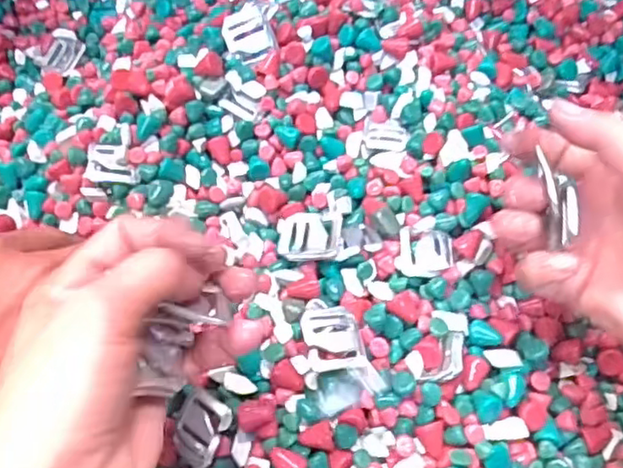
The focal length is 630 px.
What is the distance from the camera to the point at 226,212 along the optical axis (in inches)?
14.99

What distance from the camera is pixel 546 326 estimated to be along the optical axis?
1.131 feet

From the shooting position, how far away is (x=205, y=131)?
0.391m

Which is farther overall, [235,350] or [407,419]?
[407,419]

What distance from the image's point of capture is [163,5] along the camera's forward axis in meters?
0.489

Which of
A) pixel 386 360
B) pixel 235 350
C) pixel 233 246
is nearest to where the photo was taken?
pixel 235 350

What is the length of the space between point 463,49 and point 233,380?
27.4 centimetres

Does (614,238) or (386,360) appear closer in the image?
(614,238)

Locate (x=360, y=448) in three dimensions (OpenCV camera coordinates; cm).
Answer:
(2.4, 10.5, 31.1)

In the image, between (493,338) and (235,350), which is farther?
(493,338)

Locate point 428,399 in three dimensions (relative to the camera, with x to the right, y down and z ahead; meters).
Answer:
(0.058, 0.082, 0.313)

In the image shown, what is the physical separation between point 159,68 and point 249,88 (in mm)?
58

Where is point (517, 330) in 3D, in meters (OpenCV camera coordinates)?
(0.110, 0.052, 0.337)

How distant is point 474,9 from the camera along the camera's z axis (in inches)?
18.94

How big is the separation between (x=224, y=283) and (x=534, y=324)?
0.183 metres

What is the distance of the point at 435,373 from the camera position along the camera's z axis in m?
0.316

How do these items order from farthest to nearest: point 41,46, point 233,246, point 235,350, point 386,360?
point 41,46, point 233,246, point 386,360, point 235,350

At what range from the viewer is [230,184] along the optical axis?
15.12 inches

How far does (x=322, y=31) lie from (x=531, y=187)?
0.194 meters

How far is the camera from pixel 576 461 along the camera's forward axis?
1.042ft

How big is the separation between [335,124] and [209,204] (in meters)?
0.097

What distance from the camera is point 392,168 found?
1.264 feet

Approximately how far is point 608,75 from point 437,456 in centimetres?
32.3
